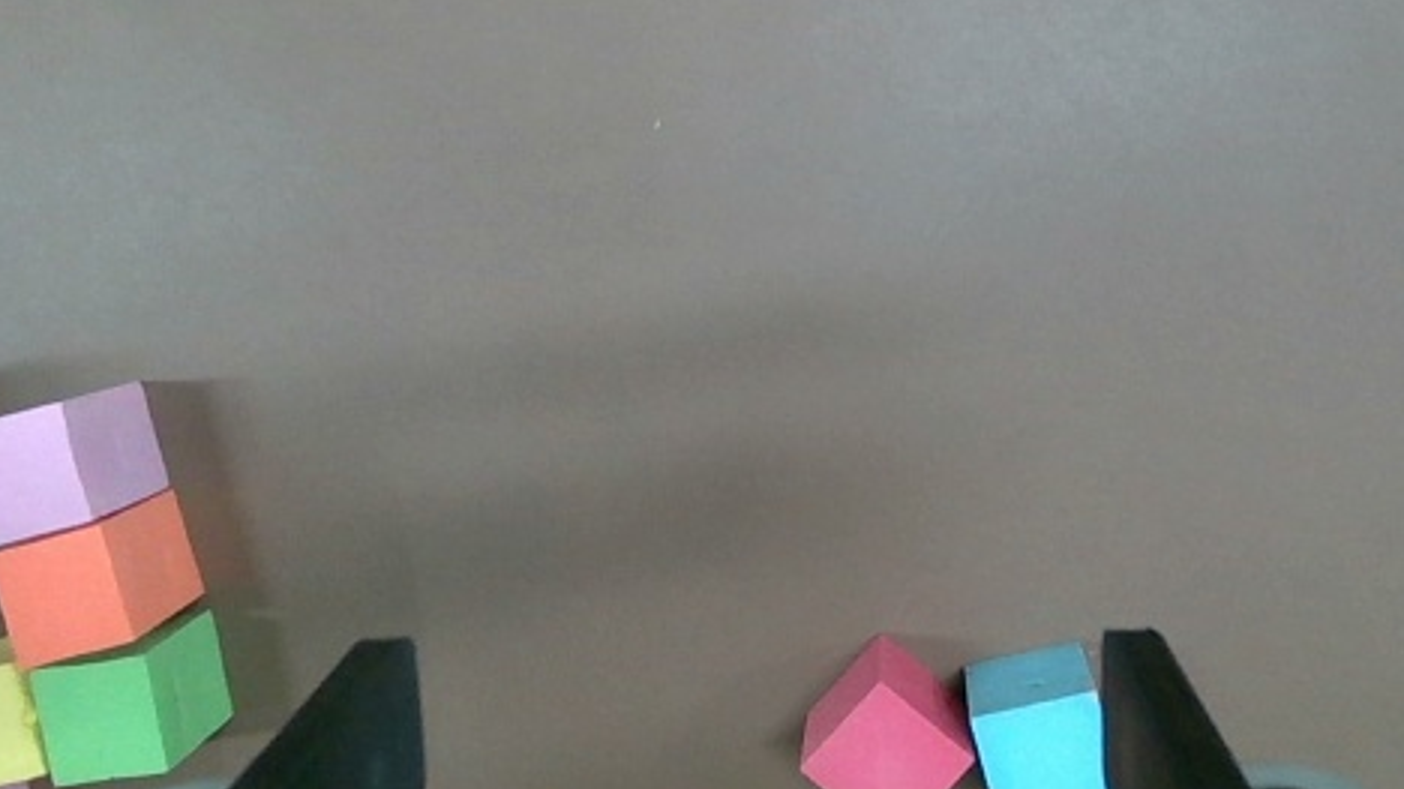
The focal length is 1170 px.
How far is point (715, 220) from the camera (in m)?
0.59
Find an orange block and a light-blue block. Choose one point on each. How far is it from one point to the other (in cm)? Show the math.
Orange block: pixel (91, 589), depth ≈ 55.1 cm
Light-blue block: pixel (1030, 700), depth ≈ 55.0 cm
Offset in the image plane ≈ 45.2 cm
Depth offset = 55.1 - 55.0 = 0.1 cm
Total distance = √(offset in the image plane² + depth offset²) = √(45.2² + 0.1²) = 45.2 cm
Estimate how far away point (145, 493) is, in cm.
58.3
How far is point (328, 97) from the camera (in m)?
0.59
